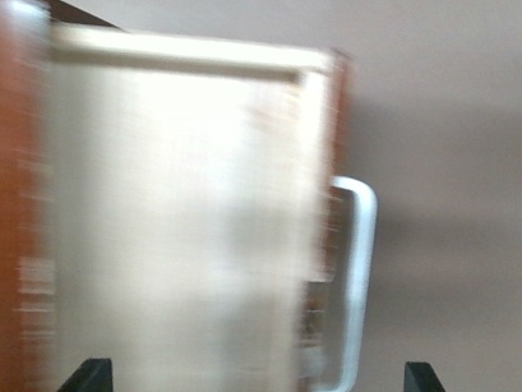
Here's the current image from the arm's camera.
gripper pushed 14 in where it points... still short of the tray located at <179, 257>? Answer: Nope.
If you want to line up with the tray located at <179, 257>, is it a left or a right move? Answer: Left.
